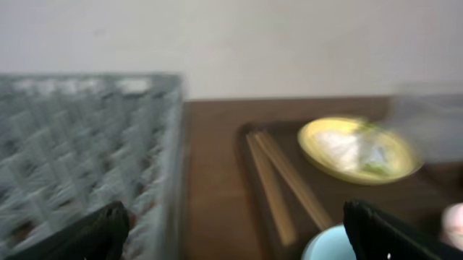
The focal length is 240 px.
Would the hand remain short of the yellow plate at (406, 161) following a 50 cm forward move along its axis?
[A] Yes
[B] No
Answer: B
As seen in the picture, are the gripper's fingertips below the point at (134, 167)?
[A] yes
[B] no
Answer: A
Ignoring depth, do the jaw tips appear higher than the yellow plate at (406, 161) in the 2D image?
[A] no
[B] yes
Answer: A
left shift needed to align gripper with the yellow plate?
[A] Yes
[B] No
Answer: B
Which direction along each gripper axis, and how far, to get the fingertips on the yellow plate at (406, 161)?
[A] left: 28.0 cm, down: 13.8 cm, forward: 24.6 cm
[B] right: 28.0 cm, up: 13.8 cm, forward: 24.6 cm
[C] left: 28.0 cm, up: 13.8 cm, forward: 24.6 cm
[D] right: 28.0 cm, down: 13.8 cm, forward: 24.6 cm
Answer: D
